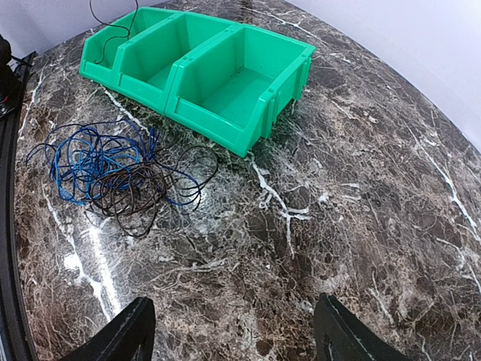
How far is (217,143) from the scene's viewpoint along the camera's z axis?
0.950 feet

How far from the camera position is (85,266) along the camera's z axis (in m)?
0.24

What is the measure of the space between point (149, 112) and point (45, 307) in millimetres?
295

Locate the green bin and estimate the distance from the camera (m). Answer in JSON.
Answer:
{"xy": [218, 121], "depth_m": 0.281}

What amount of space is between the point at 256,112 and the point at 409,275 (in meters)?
0.24

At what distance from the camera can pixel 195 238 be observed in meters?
0.26

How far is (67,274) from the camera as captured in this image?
0.23 metres

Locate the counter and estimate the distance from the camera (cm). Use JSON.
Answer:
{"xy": [361, 166], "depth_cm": 29.7}

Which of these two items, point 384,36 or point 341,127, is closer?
point 341,127

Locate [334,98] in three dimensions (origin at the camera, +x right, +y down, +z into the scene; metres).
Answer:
(0.155, -0.127, 0.362)

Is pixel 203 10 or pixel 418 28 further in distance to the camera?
pixel 203 10

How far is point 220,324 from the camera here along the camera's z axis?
8.38 inches

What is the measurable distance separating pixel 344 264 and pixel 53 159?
40.8 centimetres

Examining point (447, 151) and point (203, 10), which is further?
point (203, 10)

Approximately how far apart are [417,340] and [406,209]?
154 millimetres

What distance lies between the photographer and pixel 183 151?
31.7 centimetres

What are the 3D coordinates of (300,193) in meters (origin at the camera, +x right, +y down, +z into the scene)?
(0.075, 0.014, 0.281)

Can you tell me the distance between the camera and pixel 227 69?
36.0cm

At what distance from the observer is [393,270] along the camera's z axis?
0.751 ft
